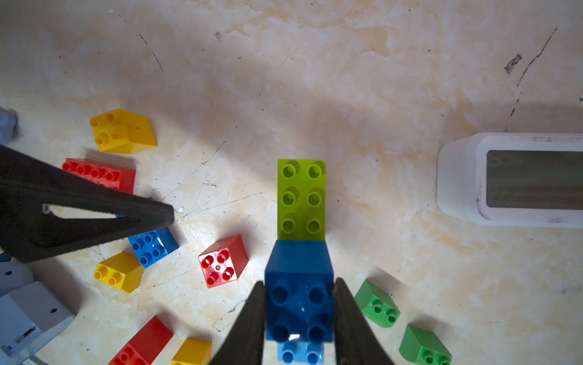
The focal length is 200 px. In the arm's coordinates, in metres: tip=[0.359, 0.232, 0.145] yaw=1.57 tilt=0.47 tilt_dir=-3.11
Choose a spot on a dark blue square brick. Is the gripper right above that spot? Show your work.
Dark blue square brick: at (299, 290)
Spot straight below the gripper: (294, 295)
Gap right in the picture ≈ 0.002 m
Gap up in the picture ≈ 0.005 m
Picture right, in the arm's axes = (cos(yaw), sin(yaw)) = (cos(1.57), sin(1.57)) = (0.001, 1.000)
Picture up, in the arm's axes = (-sin(yaw), cos(yaw)) = (-1.000, 0.001)
Move = gap right × picture right + gap up × picture up = 0.002 × (0.001, 1.000) + 0.005 × (-1.000, 0.001) = (-0.005, 0.002) m
New position = tip + move = (0.359, 0.232) + (-0.005, 0.002) = (0.354, 0.234) m
Distance to move = √((-0.005)² + 0.002²) = 0.005 m
Lined up (within 0.02 m)? 0.005 < 0.02, so yes
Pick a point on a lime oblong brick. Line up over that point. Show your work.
Lime oblong brick: at (301, 199)
Spot straight below the gripper: (294, 295)
Gap right in the picture ≈ 0.003 m
Gap up in the picture ≈ 0.039 m
Picture right, in the arm's axes = (cos(yaw), sin(yaw)) = (cos(1.57), sin(1.57)) = (0.001, 1.000)
Picture up, in the arm's axes = (-sin(yaw), cos(yaw)) = (-1.000, 0.001)
Move = gap right × picture right + gap up × picture up = 0.003 × (0.001, 1.000) + 0.039 × (-1.000, 0.001) = (-0.039, 0.003) m
New position = tip + move = (0.359, 0.232) + (-0.039, 0.003) = (0.320, 0.235) m
Distance to move = √((-0.039)² + 0.003²) = 0.039 m
Lined up before moving (within 0.02 m)? 0.039 ≥ 0.02, so no
